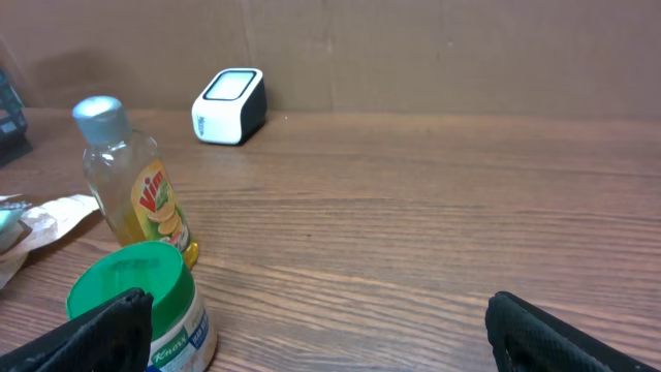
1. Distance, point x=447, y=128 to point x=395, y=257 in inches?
11
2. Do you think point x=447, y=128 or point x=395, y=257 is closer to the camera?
point x=395, y=257
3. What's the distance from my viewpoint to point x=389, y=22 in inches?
20
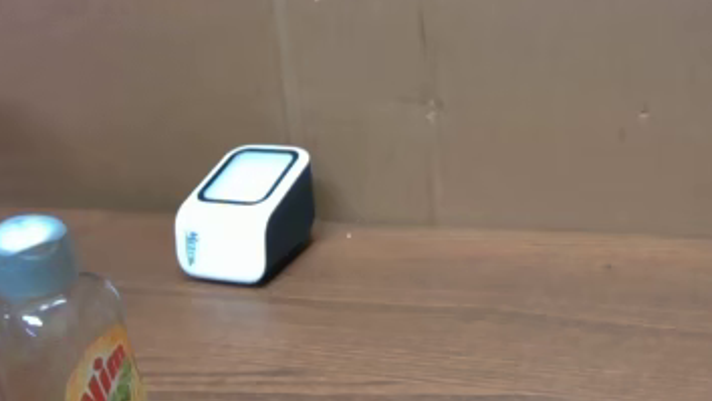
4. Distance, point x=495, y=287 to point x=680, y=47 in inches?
10
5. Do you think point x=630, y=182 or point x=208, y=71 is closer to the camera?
point x=630, y=182
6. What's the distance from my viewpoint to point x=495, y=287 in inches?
21
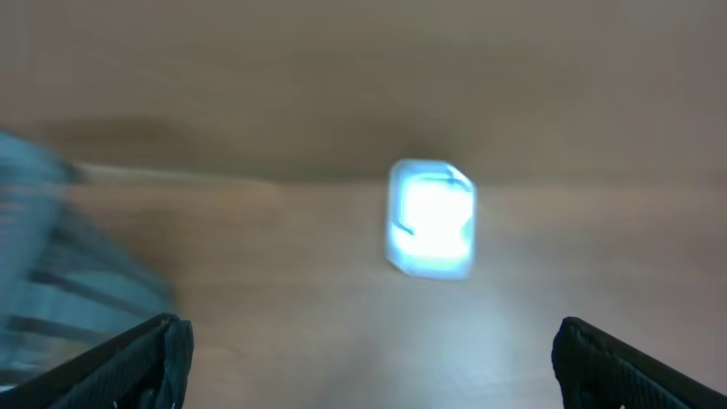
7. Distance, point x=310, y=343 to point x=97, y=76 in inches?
17
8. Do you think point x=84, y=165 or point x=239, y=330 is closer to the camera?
point x=239, y=330
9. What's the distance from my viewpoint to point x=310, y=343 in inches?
19
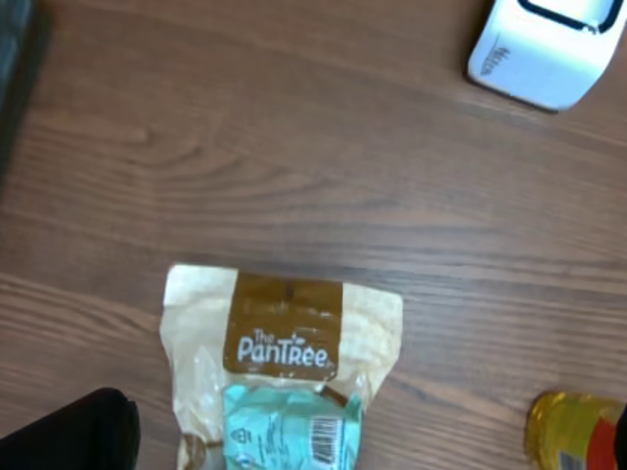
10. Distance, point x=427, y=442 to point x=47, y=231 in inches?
12
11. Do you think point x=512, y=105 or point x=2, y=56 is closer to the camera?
point x=2, y=56
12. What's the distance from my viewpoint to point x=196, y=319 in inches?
13
